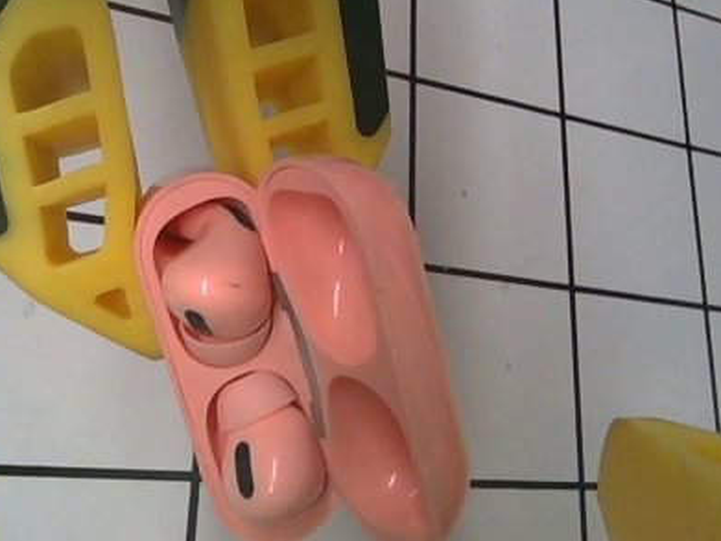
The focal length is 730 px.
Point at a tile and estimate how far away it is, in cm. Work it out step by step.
Pixel: (631, 185)
Edges: (630, 138), (637, 293)
Size in pixels = sqrt((637 - 630)^2 + (293 - 138)^2) = 155 px
Actual size: about 9.3 cm
Depth = focal length * actual size / size in pixels = 730 * 9.3 / 155 = 43.8 cm
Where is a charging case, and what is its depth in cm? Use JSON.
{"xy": [353, 342], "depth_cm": 9.9}
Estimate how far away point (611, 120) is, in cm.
43.1
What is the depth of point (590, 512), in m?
0.36
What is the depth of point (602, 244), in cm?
40.5
